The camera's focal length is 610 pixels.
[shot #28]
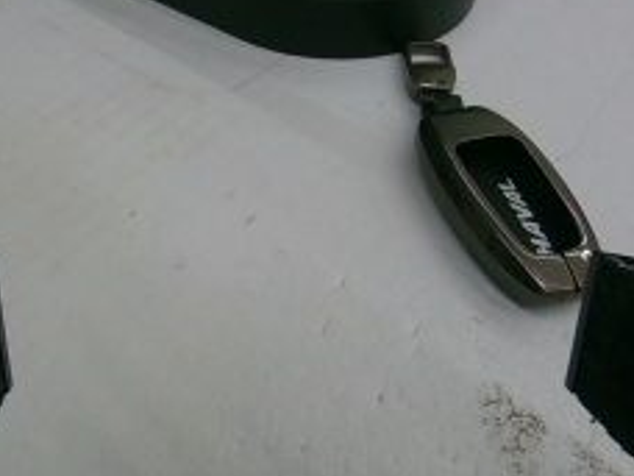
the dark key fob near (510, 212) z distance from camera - 215 millimetres.
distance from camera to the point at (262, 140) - 250 millimetres.
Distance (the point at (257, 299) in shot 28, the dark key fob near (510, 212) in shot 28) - 90 millimetres.
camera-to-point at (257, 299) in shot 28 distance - 198 millimetres.
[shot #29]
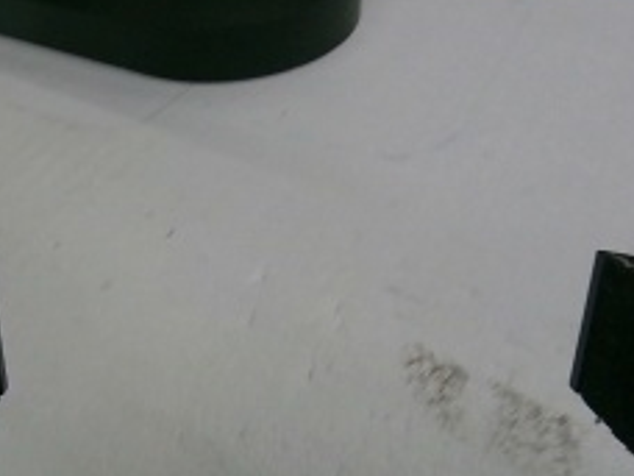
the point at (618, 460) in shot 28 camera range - 174 millimetres.
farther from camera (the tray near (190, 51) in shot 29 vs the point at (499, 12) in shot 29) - The point at (499, 12) in shot 29.
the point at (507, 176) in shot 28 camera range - 231 millimetres.
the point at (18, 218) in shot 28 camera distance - 214 millimetres.
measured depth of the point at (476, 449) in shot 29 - 168 millimetres.
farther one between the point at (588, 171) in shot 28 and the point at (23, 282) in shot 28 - The point at (588, 171) in shot 28.
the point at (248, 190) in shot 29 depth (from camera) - 243 millimetres.
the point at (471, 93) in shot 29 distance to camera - 291 millimetres.
